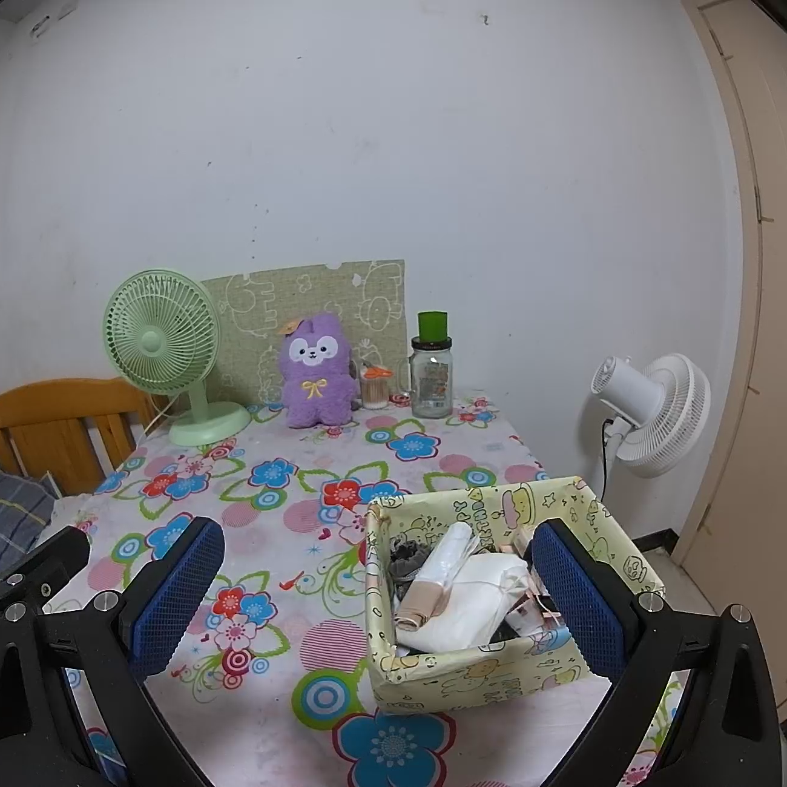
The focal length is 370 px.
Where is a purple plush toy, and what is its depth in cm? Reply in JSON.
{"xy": [314, 356], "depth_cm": 67.5}
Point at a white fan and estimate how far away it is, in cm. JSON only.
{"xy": [660, 402], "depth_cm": 62.5}
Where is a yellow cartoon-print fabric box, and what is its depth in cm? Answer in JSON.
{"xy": [502, 671], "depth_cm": 17.6}
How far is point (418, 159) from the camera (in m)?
0.618
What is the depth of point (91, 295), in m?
0.671
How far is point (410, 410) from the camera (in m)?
0.720
